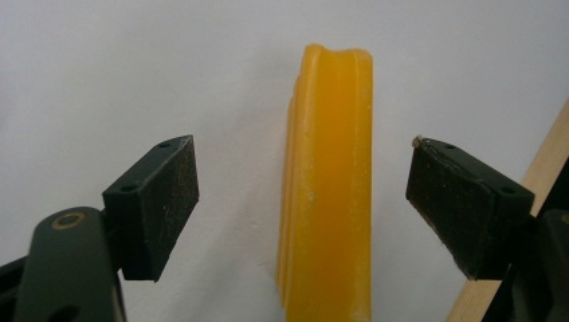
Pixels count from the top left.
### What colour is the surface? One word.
White

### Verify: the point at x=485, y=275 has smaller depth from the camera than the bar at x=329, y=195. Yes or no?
yes

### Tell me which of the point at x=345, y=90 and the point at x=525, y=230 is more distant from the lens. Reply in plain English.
I think the point at x=345, y=90.

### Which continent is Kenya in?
Africa

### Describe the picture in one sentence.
A yellow-orange ridged block sits between the two black fingers of a gripper, over a plain white surface with a strip of light wood at the right.

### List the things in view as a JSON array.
["yellow-orange ridged block", "left black gripper finger", "right black gripper finger", "light wooden strip", "white surface"]

